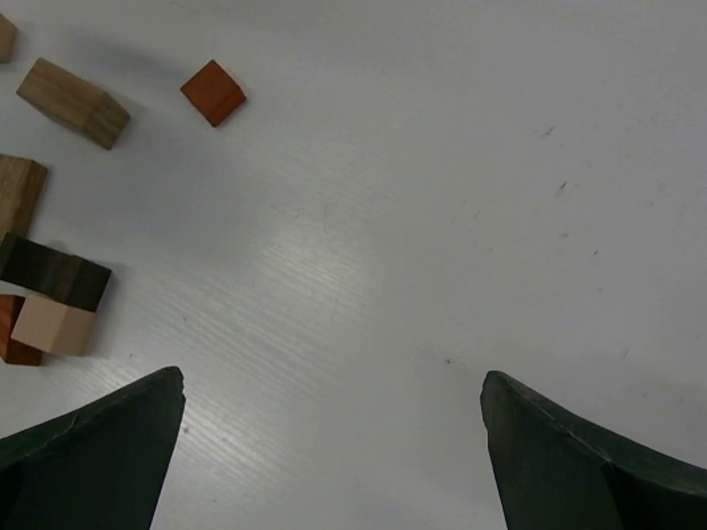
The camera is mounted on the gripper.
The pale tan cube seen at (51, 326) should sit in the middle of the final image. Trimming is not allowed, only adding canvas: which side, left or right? left
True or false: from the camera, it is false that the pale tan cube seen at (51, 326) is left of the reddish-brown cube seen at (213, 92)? false
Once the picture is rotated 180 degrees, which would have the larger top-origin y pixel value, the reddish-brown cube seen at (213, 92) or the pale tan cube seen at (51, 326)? the reddish-brown cube
